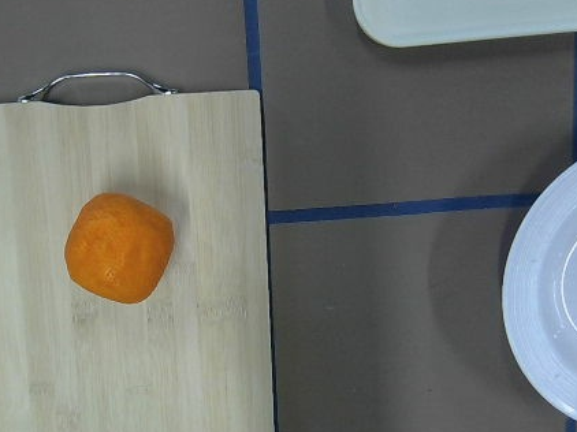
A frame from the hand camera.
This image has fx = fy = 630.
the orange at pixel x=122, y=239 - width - 6.7 cm
